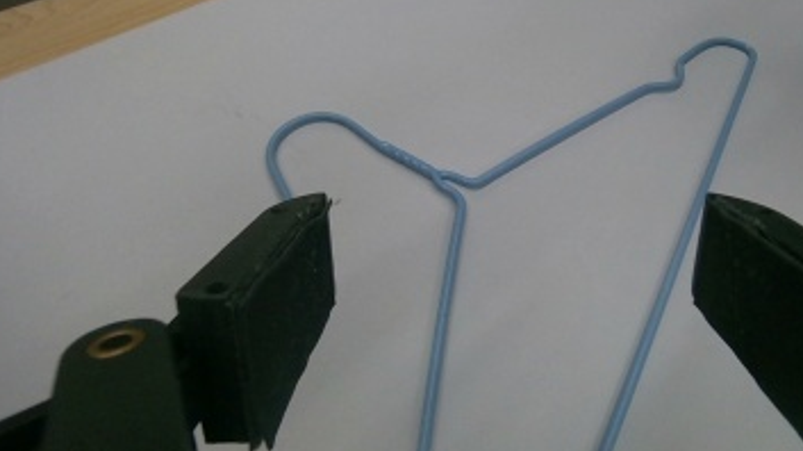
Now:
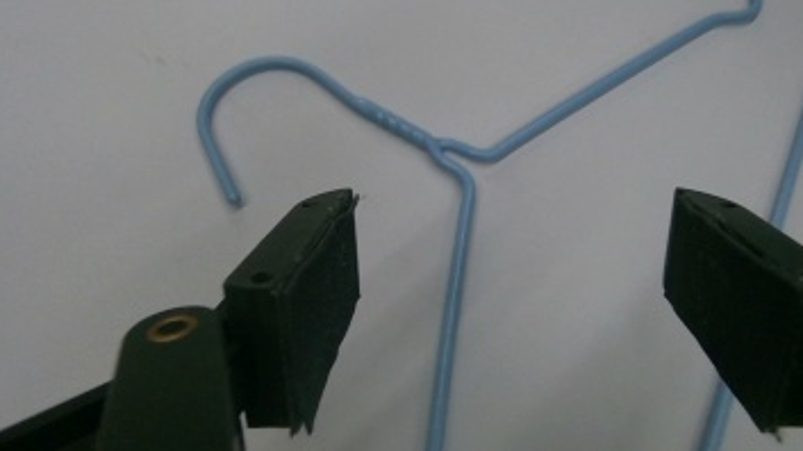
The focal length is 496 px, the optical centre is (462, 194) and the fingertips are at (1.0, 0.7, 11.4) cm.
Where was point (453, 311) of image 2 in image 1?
[444, 312]
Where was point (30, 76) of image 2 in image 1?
[144, 126]
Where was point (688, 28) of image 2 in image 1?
[628, 93]
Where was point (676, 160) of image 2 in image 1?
[620, 192]
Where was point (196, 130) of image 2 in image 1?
[265, 166]
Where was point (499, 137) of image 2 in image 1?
[485, 169]
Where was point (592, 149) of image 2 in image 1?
[555, 180]
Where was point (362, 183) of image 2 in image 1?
[382, 205]
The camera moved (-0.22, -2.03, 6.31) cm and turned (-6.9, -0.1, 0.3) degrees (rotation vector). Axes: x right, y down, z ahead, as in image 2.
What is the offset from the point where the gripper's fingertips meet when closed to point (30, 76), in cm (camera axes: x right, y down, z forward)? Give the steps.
In image 1: (144, 126)
Lens distortion: small
Without the rotation = (144, 126) rotated by (6.9, 0.1, -0.3) degrees = (137, 66)
Shift in x = 137 − 30 = 107 px
Pixels from centre = 137 − 462 = -325 px
Depth = (focal length × move right − pixels from centre × move ahead) ÷ shift = (496 × (-0.22) − (-325) × 6.31) ÷ 107 = (-109.12 − (-2050.75)) ÷ 107 = 1941.63 ÷ 107 = 18.1 cm
Right of the camera = (x − centre x) × depth ÷ focal length = (30 − 462) × 18.1 ÷ 496 = -15.8 cm
Down from the camera = (y − centre y) × depth ÷ focal length = (76 − 194) × 18.1 ÷ 496 = -4.3 cm
Offset = (right, down, depth) − fingertips = (-15.8, -4.3, 18.1) − (1.0, 0.7, 11.4) = (-16.8, -5.0, 6.7) cm
Between the fingers? no
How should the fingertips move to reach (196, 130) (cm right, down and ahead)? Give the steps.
In image 1: (265, 166)
Lens distortion: small
Without the rotation = (265, 166) rotated by (6.9, 0.1, -0.3) degrees = (263, 106)
Shift in x = 263 − 196 = 67 px
Pixels from centre = 263 − 462 = -199 px
Depth = (focal length × move right − pixels from centre × move ahead) ÷ shift = (496 × (-0.22) − (-199) × 6.31) ÷ 67 = (-109.12 − (-1255.69)) ÷ 67 = 1146.57 ÷ 67 = 17.1 cm
Right of the camera = (x − centre x) × depth ÷ focal length = (196 − 462) × 17.1 ÷ 496 = -9.2 cm
Down from the camera = (y − centre y) × depth ÷ focal length = (130 − 194) × 17.1 ÷ 496 = -2.2 cm
Offset = (right, down, depth) − fingertips = (-9.2, -2.2, 17.1) − (1.0, 0.7, 11.4) = (-10.2, -2.9, 5.7) cm
Between the fingers? no
